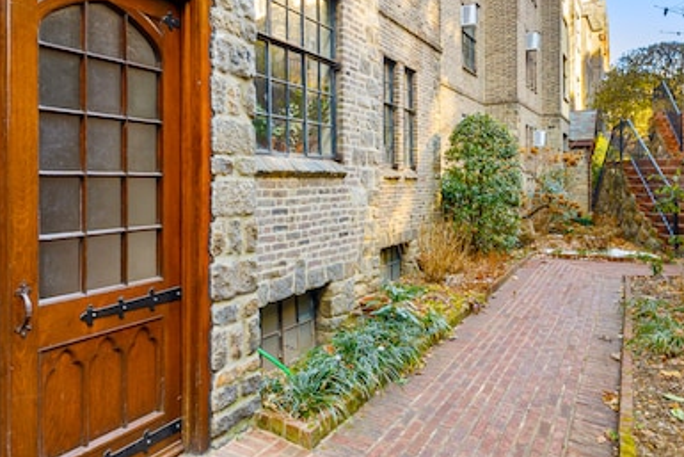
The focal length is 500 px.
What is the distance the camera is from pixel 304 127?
16.8 feet

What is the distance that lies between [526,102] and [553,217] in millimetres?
4175

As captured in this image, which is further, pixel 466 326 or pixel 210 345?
pixel 466 326

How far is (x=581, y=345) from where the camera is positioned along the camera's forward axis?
18.6 ft

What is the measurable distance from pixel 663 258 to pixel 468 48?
678 centimetres

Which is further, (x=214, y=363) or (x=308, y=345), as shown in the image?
(x=308, y=345)

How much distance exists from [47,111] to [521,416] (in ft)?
12.6

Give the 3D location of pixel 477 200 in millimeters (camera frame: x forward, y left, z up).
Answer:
(9554, -2515, 569)

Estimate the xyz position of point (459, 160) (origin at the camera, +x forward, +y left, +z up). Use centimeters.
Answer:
(988, -228, 136)

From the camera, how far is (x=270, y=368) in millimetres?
4661

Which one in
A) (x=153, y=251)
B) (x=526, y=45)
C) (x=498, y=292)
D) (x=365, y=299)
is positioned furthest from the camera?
(x=526, y=45)

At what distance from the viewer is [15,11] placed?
2.18 meters

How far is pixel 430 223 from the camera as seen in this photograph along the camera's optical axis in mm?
9235

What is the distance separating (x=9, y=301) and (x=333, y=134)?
154 inches

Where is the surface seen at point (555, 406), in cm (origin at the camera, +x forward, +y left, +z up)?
(423, -168, -140)

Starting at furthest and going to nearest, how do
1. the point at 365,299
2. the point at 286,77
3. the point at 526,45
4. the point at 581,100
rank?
the point at 581,100
the point at 526,45
the point at 365,299
the point at 286,77

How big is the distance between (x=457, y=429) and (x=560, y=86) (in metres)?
19.1

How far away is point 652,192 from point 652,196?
17.1 inches

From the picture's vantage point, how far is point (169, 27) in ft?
9.77

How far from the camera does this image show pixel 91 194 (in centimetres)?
264

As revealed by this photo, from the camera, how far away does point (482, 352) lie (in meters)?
5.36

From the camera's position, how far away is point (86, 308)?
2.64m
